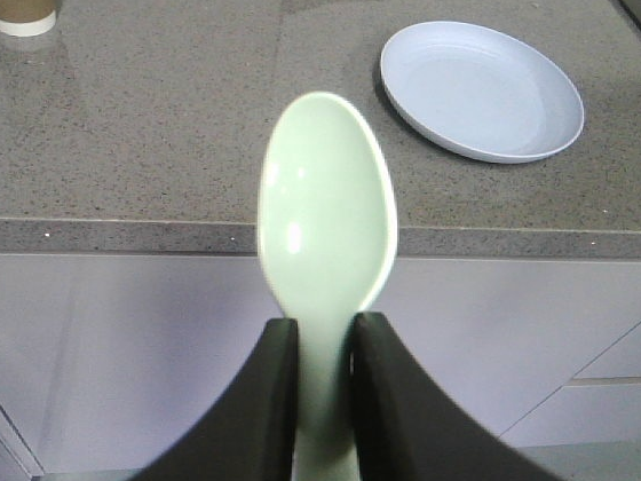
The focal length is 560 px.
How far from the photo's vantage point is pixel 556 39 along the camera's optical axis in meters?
0.74

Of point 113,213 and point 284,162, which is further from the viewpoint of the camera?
point 113,213

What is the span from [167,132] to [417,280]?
0.29 meters

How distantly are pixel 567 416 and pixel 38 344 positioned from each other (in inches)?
33.80

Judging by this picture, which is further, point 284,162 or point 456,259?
point 456,259

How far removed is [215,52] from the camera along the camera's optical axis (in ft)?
1.97

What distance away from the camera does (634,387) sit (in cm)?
92.9

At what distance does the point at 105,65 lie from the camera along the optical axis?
0.56 m

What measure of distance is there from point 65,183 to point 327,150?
39.6cm

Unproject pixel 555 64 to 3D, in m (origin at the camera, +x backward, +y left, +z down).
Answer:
(-0.703, -0.295, -0.221)

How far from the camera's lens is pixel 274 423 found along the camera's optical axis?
0.261ft

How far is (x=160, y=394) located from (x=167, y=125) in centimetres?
38.8

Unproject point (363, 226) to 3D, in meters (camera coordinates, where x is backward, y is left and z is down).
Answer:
(-0.124, -0.009, -0.003)

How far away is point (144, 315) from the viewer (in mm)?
584

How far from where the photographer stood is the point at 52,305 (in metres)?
0.55

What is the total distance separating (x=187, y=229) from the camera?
1.539 feet

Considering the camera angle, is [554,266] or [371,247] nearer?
[371,247]
